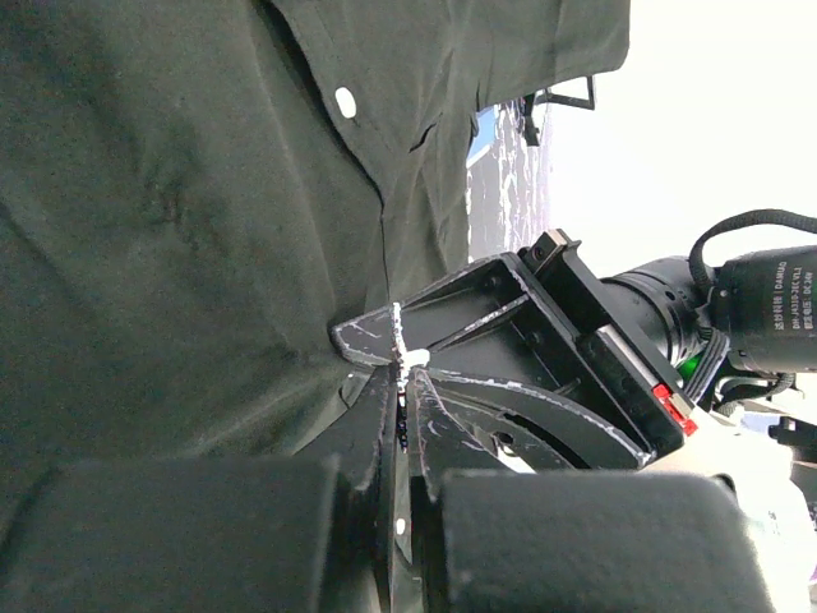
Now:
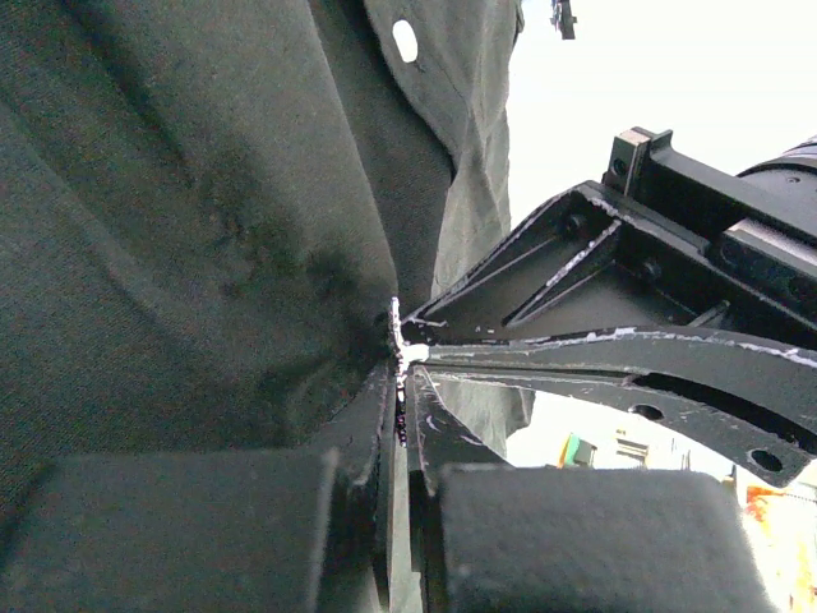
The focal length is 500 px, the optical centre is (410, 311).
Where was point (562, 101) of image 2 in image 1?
[529, 197]
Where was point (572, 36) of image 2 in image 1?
[536, 143]
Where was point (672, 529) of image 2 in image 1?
on the gripper
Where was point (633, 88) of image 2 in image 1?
[598, 190]
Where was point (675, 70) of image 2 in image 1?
[634, 177]
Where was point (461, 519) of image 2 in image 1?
on the gripper
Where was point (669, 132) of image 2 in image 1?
moved
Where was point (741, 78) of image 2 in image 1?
[690, 186]
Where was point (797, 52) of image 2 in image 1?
[734, 168]
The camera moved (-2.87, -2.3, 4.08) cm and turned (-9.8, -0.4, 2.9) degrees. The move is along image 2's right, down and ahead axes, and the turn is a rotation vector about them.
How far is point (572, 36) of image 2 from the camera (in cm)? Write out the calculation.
In image 1: (536, 143)
Lens distortion: small
Corrected for the turn = (536, 143) rotated by (9.8, 0.4, -2.9) degrees = (538, 34)
Parallax in x = 538 - 572 = -34 px
Pixels from centre = 538 - 410 = 128 px
Depth = (focal length × move right - pixels from centre × move ahead) / parallax = (500 × (-2.87) - 128 × 4.08) / (-34) = (-1435 - 522.24) / (-34) = -1957.24 / (-34) = 57.6 cm
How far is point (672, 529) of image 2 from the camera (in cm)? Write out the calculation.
In image 1: it moves with the camera, so can't triangulate
Depth ≈ 3.2 cm
